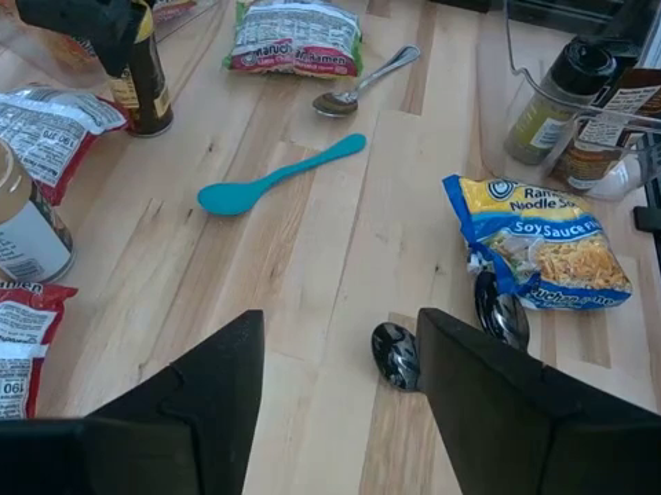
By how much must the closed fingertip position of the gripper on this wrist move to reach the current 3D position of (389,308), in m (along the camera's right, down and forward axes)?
(0.042, 0.028, 0.248)

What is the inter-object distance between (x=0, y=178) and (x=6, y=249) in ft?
0.173

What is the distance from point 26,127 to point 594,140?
46.8 cm

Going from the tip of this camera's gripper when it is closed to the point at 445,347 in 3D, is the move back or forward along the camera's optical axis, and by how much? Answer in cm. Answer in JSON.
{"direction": "back", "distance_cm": 1.9}

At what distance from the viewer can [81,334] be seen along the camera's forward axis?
314mm

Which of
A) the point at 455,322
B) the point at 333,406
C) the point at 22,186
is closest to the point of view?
the point at 455,322

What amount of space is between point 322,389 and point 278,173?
19.3 cm

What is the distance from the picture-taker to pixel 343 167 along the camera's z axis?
1.397 ft

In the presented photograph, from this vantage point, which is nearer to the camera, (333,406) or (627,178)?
(333,406)

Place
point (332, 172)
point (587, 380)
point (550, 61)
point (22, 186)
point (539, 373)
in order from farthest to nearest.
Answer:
point (550, 61), point (332, 172), point (587, 380), point (22, 186), point (539, 373)

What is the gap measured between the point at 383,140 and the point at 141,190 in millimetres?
235

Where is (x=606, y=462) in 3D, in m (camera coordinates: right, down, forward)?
(0.031, 0.024, 0.051)

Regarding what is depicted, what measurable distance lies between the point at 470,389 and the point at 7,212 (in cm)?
28.4

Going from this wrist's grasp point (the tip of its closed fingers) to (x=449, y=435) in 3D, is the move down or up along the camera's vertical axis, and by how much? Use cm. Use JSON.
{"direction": "down", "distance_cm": 1.7}

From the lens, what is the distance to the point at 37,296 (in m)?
0.296

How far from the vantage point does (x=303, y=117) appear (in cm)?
45.2

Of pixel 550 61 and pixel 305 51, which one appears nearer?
pixel 305 51

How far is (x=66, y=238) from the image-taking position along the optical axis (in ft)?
1.068

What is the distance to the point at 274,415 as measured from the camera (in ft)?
1.000

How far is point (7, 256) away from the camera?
0.912 feet

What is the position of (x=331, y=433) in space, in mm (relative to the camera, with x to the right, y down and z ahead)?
(0, 128, 304)

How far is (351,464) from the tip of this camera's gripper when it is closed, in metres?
0.224

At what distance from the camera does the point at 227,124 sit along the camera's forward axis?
0.435 meters

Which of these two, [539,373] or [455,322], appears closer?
[539,373]

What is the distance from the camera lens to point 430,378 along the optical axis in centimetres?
9.8

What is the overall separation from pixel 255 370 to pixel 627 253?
0.433m

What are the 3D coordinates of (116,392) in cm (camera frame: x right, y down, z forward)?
(-14.8, 10.0, 29.8)
